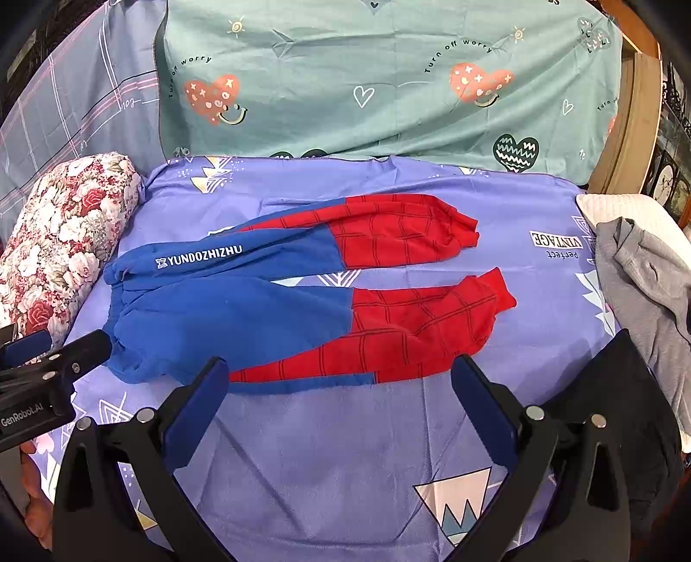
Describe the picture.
Blue and red pants lie flat on a purple patterned sheet, with black gripper jaws in front and a floral pillow and grey fabric at the sides.
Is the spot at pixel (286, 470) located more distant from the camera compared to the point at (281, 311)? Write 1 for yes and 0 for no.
0
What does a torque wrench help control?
How tightly a bolt is turned
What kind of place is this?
A bed with patterned bedding
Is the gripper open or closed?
Open
